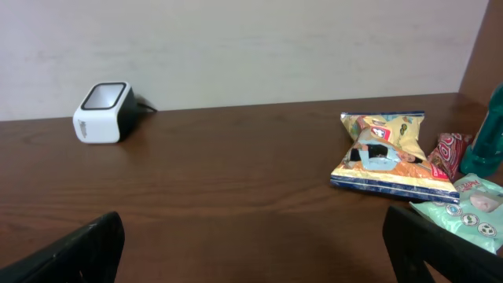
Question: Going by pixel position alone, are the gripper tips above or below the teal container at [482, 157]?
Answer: below

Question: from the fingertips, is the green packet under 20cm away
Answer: no

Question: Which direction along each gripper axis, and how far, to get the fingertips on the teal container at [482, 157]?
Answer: right: 31.7cm, down: 9.3cm and forward: 23.4cm

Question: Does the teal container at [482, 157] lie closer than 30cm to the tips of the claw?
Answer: no

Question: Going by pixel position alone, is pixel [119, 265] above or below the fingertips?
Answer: below

